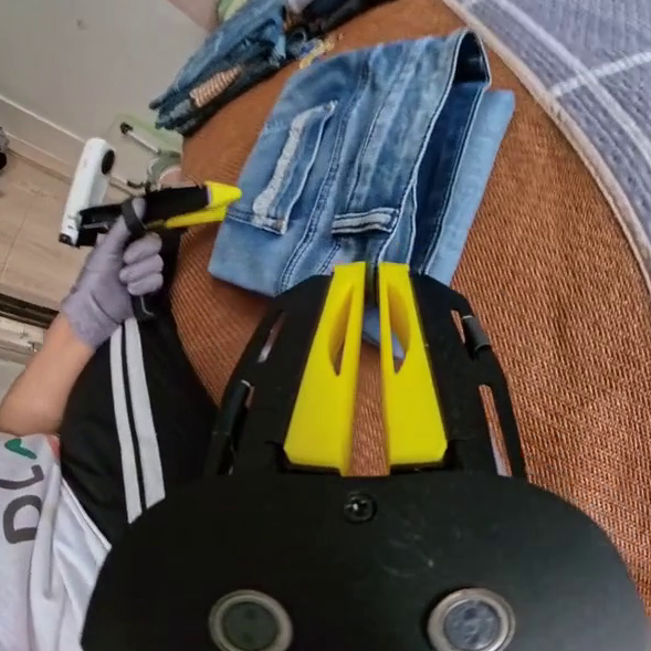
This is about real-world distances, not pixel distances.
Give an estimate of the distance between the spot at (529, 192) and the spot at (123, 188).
Straight-line distance, the spot at (529, 192) to the spot at (123, 188): 237.8 cm.
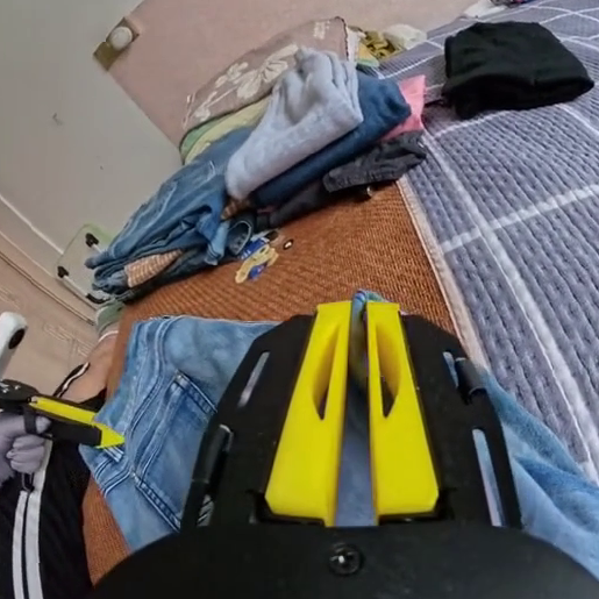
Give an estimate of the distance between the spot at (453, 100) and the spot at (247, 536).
Straight-line distance, the spot at (453, 100) to the spot at (247, 536): 57.2 cm.
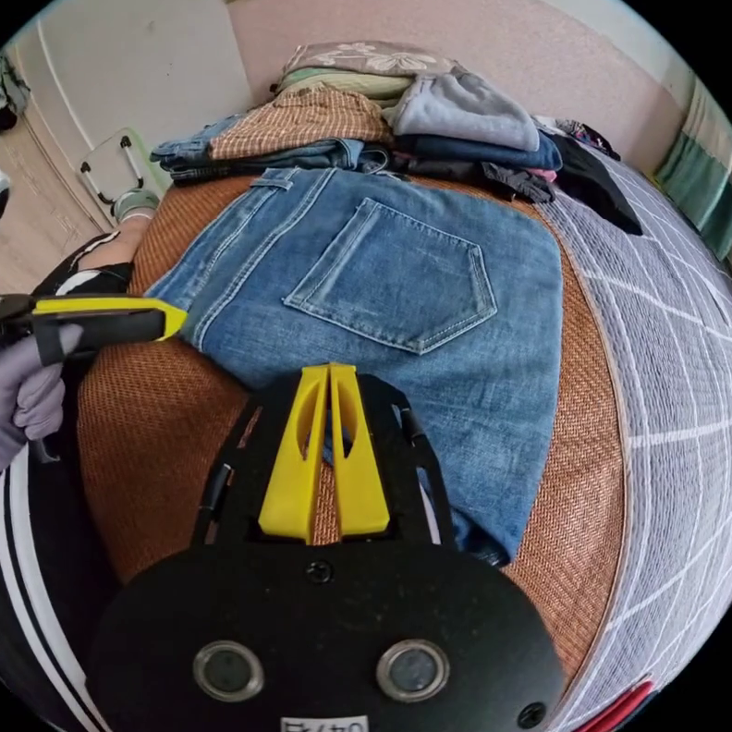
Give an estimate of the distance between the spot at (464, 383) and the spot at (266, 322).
Straight-line distance, the spot at (464, 383) to the spot at (266, 322): 18.1 cm.
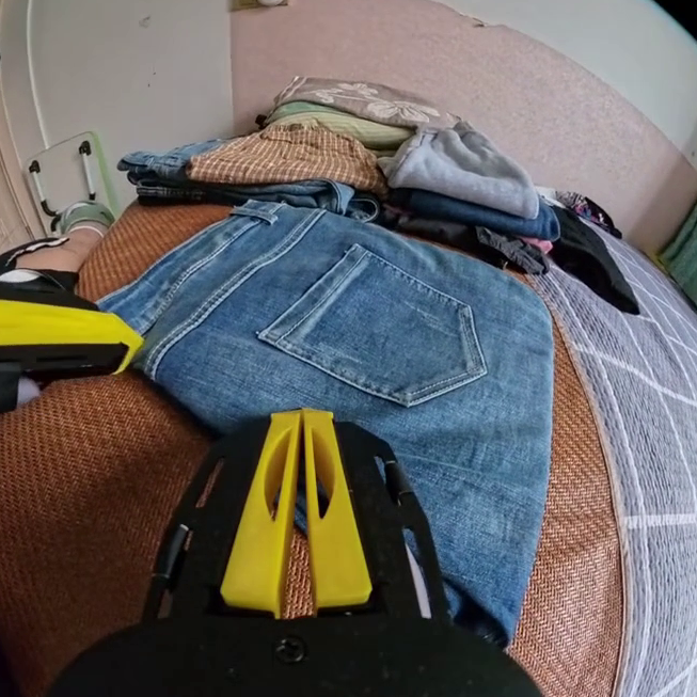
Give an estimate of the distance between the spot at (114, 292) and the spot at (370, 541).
Straight-line distance, the spot at (114, 292) to the spot at (370, 541): 33.2 cm.
